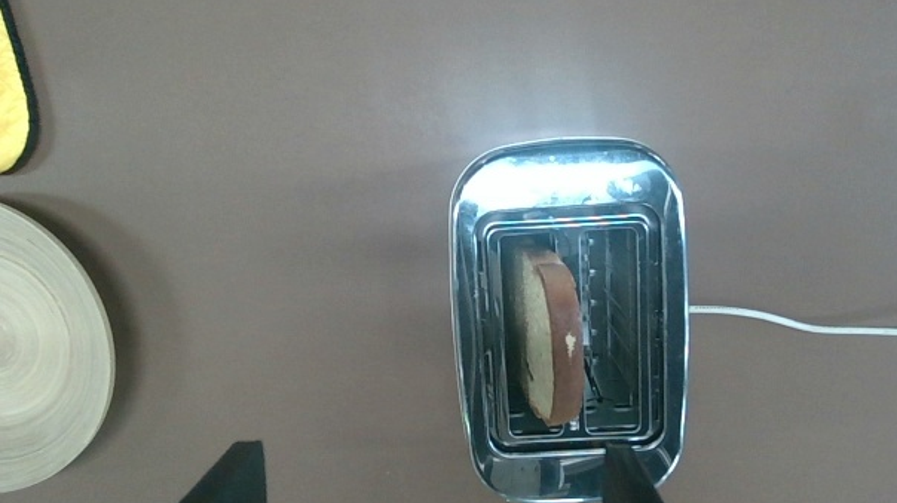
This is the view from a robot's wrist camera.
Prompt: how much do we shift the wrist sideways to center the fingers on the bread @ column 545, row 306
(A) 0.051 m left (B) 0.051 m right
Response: B

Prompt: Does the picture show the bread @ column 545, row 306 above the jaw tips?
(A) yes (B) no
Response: A

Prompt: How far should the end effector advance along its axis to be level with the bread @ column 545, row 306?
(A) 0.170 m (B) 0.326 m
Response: A

